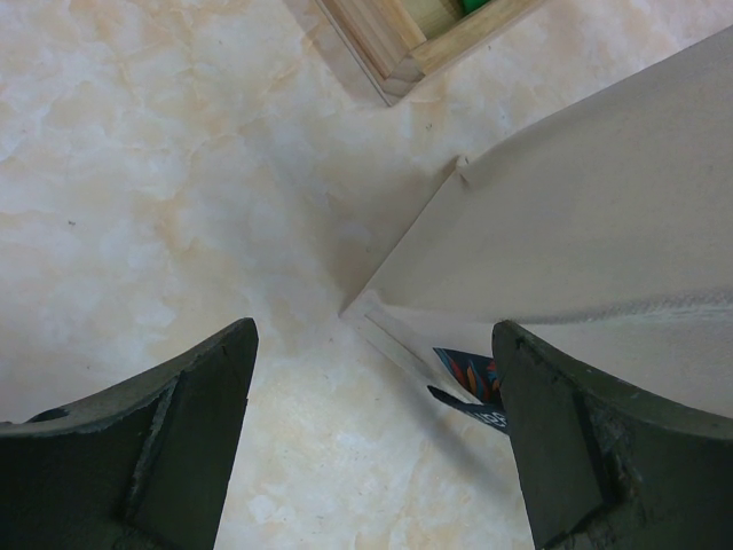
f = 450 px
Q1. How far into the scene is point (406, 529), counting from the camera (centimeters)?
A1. 29.9 cm.

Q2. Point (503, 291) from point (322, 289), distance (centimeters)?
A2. approx 12.9 cm

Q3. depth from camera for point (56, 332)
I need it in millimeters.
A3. Point (56, 332) sits about 235 mm away.

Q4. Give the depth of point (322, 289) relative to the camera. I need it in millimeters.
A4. Depth: 286 mm.

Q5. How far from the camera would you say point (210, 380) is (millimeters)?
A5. 108 mm.

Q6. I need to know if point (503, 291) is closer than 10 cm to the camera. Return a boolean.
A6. false

